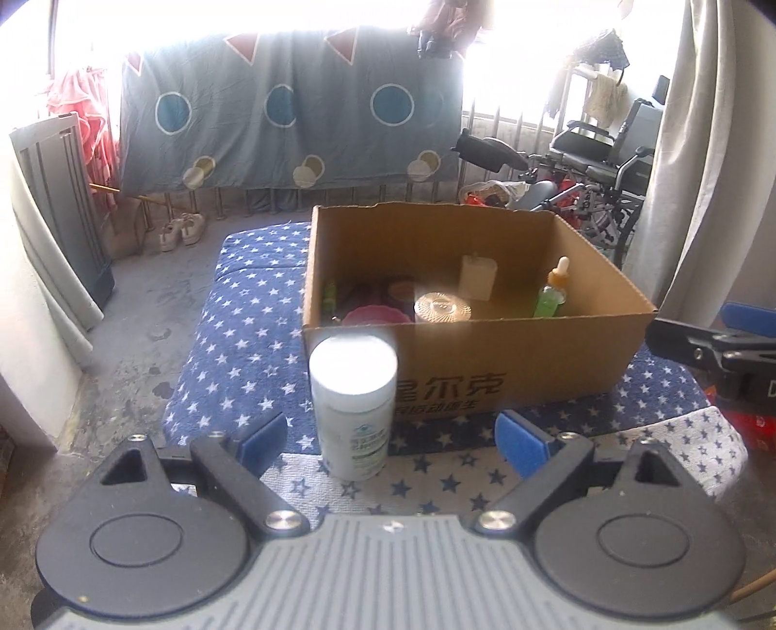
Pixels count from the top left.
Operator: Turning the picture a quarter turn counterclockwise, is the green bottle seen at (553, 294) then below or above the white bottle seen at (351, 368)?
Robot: above
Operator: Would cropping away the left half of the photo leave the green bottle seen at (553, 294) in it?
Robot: yes
